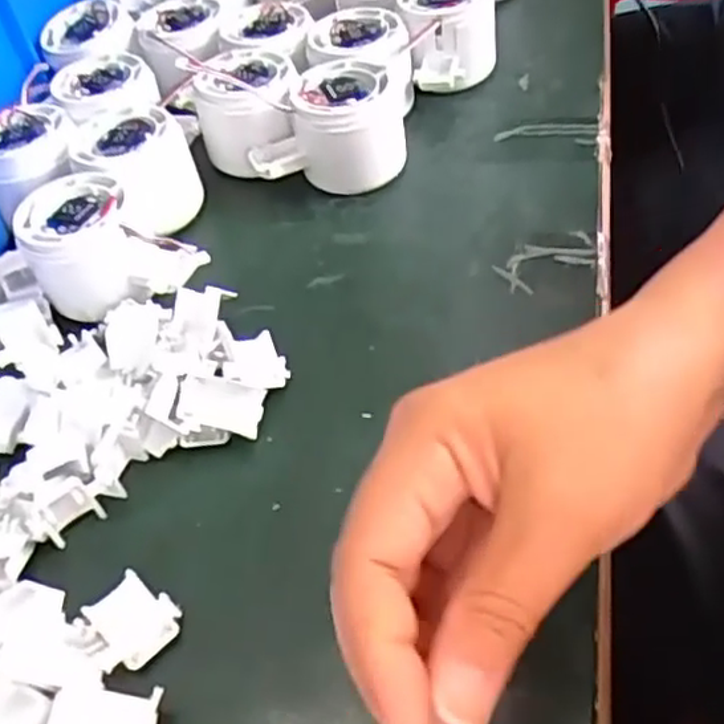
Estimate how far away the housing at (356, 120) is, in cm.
43.7
